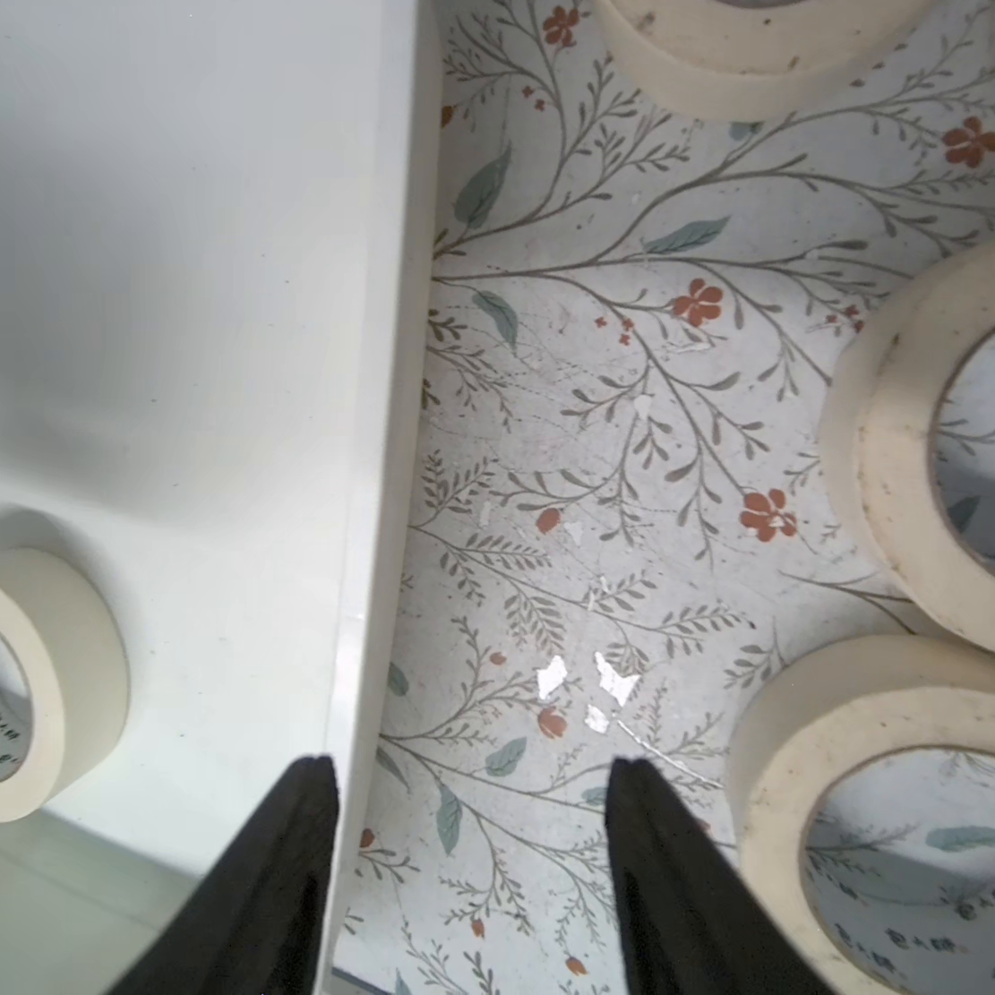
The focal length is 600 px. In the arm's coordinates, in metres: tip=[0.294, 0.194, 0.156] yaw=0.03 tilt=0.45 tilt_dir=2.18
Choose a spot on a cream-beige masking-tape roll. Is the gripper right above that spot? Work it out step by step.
Cream-beige masking-tape roll: at (959, 847)
Where the gripper would land: (576, 548)
Gap right in the picture: about 0.139 m
Gap up in the picture: about -0.093 m
Picture right, in the arm's axes = (cos(yaw), sin(yaw)) = (cos(0.03), sin(0.03)) = (1.000, 0.030)
Picture up, in the arm's axes = (-sin(yaw), cos(yaw)) = (-0.030, 1.000)
Move = gap right * picture right + gap up * picture up = 0.139 * (1.000, 0.030) + (-0.093) * (-0.030, 1.000) = (0.142, -0.089) m
Target = tip + move = (0.294, 0.194) + (0.142, -0.089) = (0.436, 0.105) m
Distance to move = sqrt(0.142^2 + (-0.089)^2) = 0.168 m
Lined up (within 0.02 m)? 0.168 >= 0.02, so no
